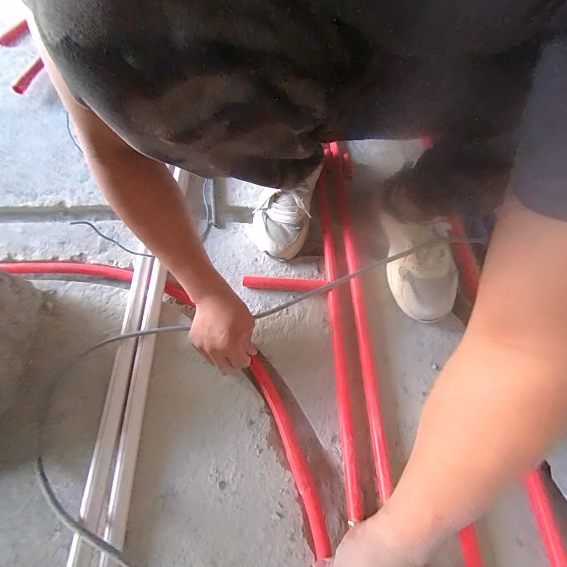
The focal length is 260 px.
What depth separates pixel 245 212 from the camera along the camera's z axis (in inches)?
23.26

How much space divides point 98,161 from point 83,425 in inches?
15.26

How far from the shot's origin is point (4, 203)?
60.8cm

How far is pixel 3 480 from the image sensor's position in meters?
0.385

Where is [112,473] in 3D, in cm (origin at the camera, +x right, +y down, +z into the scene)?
(-23.8, 26.4, 36.6)

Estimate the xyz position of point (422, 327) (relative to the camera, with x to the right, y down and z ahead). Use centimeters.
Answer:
(25.2, 8.0, 47.6)

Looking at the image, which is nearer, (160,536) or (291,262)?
(160,536)

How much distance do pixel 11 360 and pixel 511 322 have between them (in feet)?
2.137

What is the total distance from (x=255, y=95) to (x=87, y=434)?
509 mm

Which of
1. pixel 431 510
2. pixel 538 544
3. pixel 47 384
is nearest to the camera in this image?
pixel 431 510

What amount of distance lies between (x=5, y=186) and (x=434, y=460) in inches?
37.12

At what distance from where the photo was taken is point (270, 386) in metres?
0.431

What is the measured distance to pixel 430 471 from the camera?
24.2 centimetres

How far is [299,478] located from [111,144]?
19.43 inches

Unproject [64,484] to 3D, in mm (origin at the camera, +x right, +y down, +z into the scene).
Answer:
(-314, 287, 376)

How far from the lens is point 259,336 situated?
1.519ft

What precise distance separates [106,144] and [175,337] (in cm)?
29.7

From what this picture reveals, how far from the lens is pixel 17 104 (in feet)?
2.341

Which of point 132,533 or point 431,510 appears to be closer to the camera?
point 431,510

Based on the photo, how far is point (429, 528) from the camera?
0.237 m

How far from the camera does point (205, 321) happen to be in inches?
15.83

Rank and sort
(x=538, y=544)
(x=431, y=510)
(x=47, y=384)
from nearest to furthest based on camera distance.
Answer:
(x=431, y=510), (x=538, y=544), (x=47, y=384)
